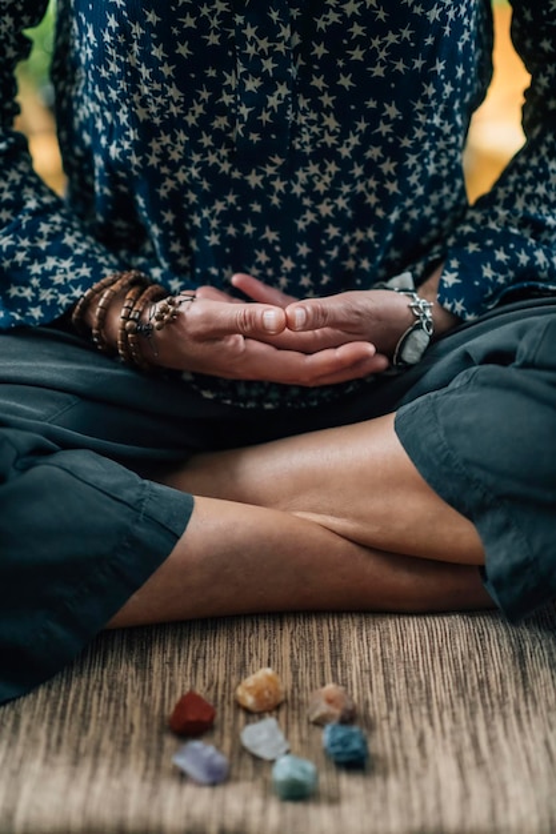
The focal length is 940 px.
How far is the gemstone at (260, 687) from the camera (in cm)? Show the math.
Edges: (235, 693), (285, 693)
Physical size ≈ 4.2 cm
Size in the image = 285 − 235 = 50 px
Distance = focal length × physical size ÷ size in the image = 940 × 4.2 ÷ 50 = 79.0 cm
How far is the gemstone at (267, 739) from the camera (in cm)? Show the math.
Edges: (254, 722), (273, 761)
Physical size ≈ 3.4 cm
Size in the image = √((273 − 254)² + (761 − 722)²) = 43 px
Distance = focal length × physical size ÷ size in the image = 940 × 3.4 ÷ 43 = 74.3 cm
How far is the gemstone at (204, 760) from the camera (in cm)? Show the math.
Edges: (182, 745), (224, 781)
Physical size ≈ 4.2 cm
Size in the image = √((224 − 182)² + (781 − 745)²) = 55 px
Distance = focal length × physical size ÷ size in the image = 940 × 4.2 ÷ 55 = 71.8 cm
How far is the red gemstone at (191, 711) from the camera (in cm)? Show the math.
Edges: (169, 717), (215, 717)
Physical size ≈ 3.7 cm
Size in the image = 215 − 169 = 46 px
Distance = focal length × physical size ÷ size in the image = 940 × 3.7 ÷ 46 = 75.6 cm
